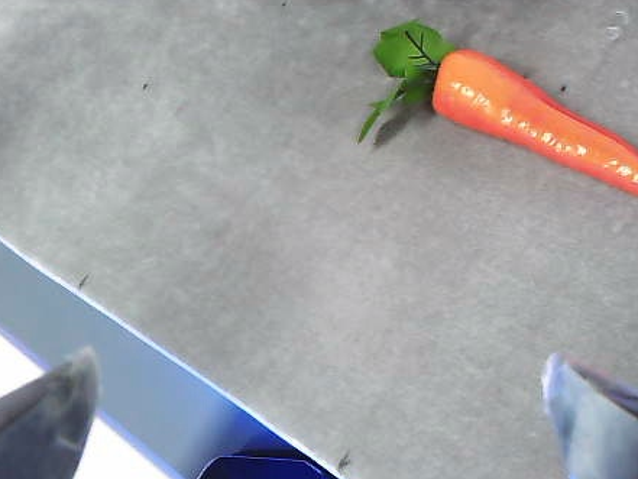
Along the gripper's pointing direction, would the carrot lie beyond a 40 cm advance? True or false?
False.
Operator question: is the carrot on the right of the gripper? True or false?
True.
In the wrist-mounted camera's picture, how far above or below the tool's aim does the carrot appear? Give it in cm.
2.0 cm up.
